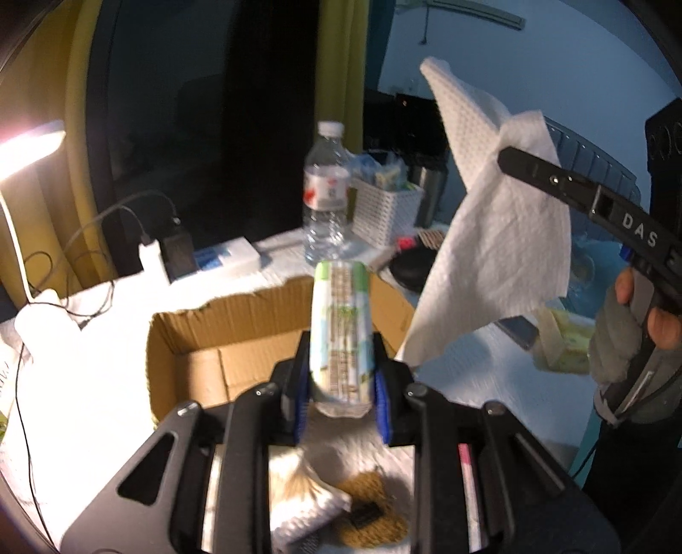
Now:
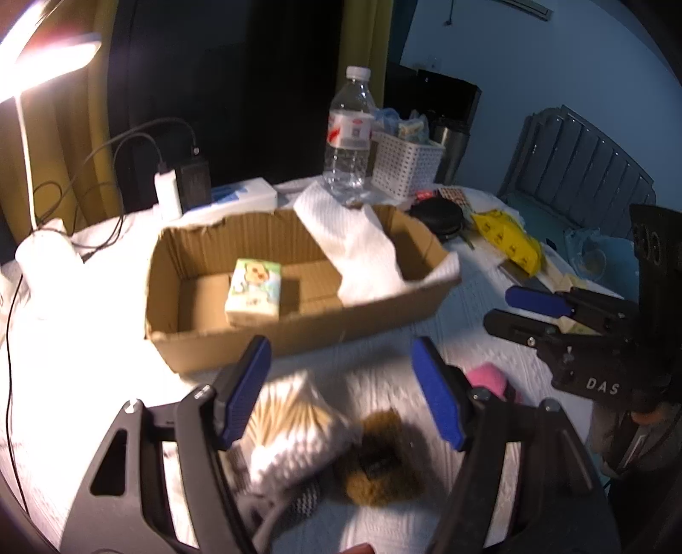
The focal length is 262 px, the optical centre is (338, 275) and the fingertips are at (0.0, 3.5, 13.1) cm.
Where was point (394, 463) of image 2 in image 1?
[378, 515]
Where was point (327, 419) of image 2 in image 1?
[320, 490]
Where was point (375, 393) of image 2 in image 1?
[361, 454]
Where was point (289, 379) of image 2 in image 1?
[285, 456]
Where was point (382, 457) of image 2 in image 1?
[367, 512]
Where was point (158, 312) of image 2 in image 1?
[159, 398]
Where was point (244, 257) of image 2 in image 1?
[231, 332]
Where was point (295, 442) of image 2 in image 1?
[293, 509]
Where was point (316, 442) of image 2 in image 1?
[311, 510]
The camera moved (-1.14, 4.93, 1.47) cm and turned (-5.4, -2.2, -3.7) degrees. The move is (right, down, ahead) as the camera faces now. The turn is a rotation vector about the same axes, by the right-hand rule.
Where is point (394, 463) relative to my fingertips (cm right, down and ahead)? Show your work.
Same point in image 1: (378, 515)
Lens distortion: too large to triangulate
Depth ~ 13.1 cm
Right of the camera ~ 3.5 cm
Down from the camera ~ 11.9 cm
From the fingertips = (right, down, depth) - fingertips = (3.5, 11.9, 13.1) - (0.0, 3.5, 13.1) = (3.5, 8.4, 0.0) cm
Would the fingertips close on that exact spot? no
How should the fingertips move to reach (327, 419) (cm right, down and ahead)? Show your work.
Same point in image 1: (320, 490)
Lens distortion: too large to triangulate
Depth ~ 13.1 cm
Right of the camera ~ -0.6 cm
Down from the camera ~ 8.1 cm
From the fingertips = (right, down, depth) - fingertips = (-0.6, 8.1, 13.1) - (0.0, 3.5, 13.1) = (-0.6, 4.6, 0.0) cm
Would the fingertips close on that exact spot? no
